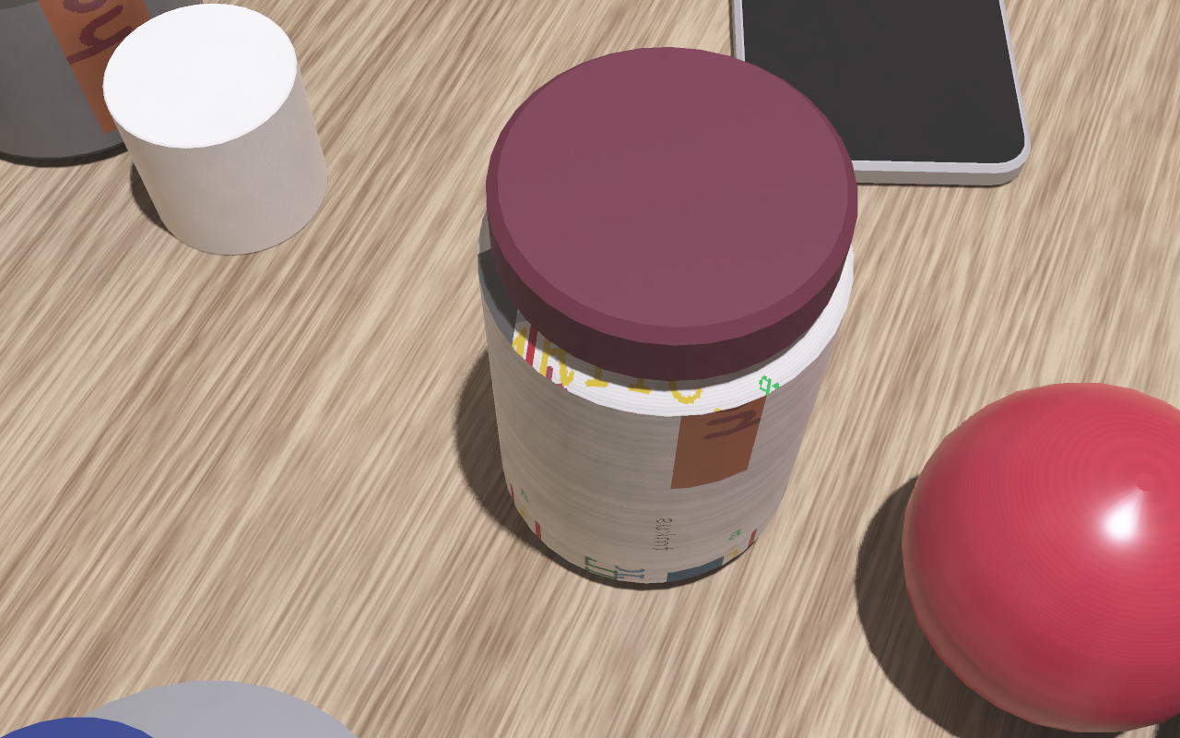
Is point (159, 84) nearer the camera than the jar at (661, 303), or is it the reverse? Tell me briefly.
I'd say the jar at (661, 303).
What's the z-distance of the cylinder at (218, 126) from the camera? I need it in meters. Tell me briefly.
About 0.287 meters from the camera.
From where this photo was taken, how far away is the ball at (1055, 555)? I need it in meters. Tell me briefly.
It's roughly 0.218 meters from the lens.
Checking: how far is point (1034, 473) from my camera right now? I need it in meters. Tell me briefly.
Maybe 0.224 meters.
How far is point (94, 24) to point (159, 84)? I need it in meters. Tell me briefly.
My estimate is 0.025 meters.
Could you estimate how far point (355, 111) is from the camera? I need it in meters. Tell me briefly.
Maybe 0.344 meters.
